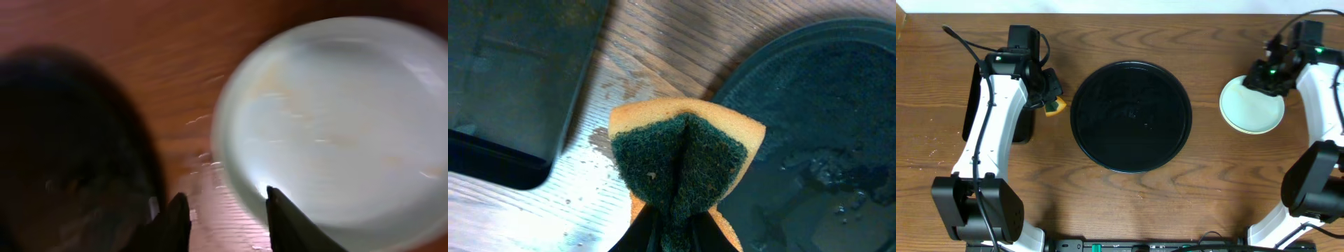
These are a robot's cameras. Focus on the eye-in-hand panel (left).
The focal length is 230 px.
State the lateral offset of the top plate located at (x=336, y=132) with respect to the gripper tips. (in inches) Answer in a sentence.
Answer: Relative to the jaws, the side-to-side position of the top plate located at (x=336, y=132) is 3.8 in to the right.
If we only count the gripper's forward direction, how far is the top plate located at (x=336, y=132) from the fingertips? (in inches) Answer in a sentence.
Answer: The fingertips would come level with the top plate located at (x=336, y=132) after a forward move of 4.0 in.
